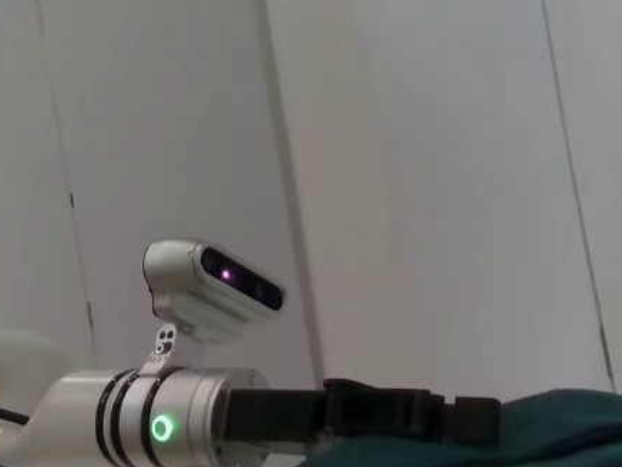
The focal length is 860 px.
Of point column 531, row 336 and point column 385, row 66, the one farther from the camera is point column 385, row 66.
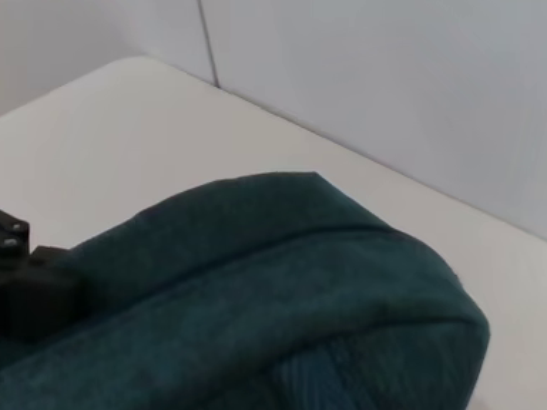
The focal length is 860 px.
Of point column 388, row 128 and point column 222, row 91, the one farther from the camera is point column 222, row 91.
